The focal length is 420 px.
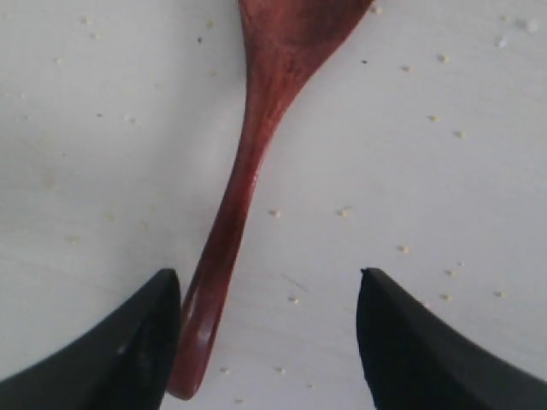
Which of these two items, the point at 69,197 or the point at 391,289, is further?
the point at 69,197

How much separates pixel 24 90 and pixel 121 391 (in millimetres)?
110

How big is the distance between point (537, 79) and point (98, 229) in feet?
0.50

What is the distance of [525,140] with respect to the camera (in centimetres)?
13.6

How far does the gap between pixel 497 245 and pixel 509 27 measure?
0.07 meters

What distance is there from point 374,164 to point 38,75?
0.376ft

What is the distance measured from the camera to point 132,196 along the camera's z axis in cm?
14.7

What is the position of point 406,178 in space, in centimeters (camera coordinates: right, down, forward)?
(4.5, -0.3, 14.1)

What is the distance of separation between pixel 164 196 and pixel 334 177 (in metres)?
0.06

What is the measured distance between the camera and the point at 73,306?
157mm

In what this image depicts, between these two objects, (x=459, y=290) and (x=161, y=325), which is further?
(x=459, y=290)

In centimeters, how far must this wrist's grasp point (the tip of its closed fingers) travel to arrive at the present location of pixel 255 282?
3.2

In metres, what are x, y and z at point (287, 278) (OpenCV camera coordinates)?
(0.006, 0.033, 0.151)

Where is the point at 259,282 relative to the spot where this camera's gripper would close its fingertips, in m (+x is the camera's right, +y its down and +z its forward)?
(-0.004, 0.002, 0.032)

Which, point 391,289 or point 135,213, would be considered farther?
point 135,213

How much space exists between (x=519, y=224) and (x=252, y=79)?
0.10 meters

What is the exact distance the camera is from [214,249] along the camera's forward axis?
5.74 inches

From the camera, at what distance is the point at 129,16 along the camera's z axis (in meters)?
0.13

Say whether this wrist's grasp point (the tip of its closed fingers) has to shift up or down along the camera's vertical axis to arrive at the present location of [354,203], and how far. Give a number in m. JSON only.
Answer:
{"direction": "up", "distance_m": 0.026}

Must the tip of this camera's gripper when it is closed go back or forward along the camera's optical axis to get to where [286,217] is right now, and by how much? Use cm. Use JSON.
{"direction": "forward", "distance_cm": 2.6}

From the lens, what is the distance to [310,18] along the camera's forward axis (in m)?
0.12

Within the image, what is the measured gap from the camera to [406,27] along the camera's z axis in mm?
131

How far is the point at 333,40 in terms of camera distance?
127 mm

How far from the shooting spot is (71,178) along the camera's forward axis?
5.78 inches

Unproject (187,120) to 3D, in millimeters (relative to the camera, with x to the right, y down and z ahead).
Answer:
(-28, -22, 140)
